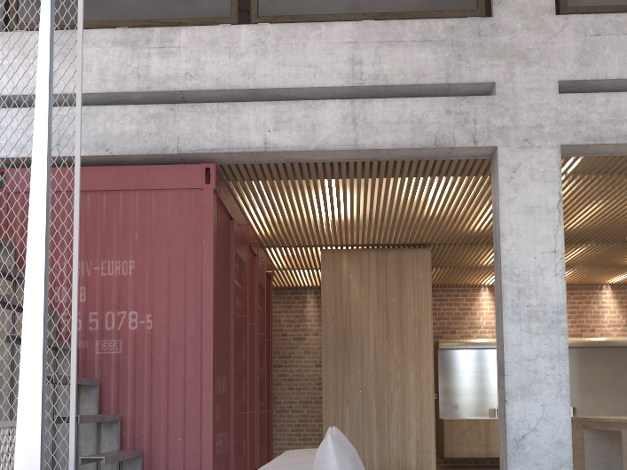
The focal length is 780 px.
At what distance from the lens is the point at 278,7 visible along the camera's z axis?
7178mm

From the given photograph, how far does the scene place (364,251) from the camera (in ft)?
34.6

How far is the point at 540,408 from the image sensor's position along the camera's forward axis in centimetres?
619

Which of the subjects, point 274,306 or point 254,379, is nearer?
point 254,379

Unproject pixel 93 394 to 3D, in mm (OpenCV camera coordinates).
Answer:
(-1843, 1329, 6419)

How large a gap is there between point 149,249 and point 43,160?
403cm

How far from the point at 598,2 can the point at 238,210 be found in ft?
12.8

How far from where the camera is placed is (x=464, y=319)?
14.2 metres

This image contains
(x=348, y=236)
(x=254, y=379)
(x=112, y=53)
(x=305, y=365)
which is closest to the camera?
(x=112, y=53)

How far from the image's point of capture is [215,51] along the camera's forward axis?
7008mm

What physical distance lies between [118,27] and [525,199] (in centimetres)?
385

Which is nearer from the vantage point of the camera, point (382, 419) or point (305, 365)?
point (382, 419)

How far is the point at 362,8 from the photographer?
7132 mm

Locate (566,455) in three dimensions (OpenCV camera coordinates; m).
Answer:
(2.05, 1.77, 6.09)

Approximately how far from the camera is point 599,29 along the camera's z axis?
686 cm

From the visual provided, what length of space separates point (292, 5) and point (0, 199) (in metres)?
3.07

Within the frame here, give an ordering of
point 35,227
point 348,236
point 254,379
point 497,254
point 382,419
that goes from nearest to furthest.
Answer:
point 35,227, point 497,254, point 254,379, point 382,419, point 348,236

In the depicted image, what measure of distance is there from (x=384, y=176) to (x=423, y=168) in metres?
0.48

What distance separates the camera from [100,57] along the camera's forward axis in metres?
7.06

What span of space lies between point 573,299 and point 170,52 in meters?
9.73

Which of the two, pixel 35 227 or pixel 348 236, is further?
pixel 348 236

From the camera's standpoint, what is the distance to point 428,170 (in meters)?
7.35

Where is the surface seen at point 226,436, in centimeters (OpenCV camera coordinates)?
(-83, 191, 722)
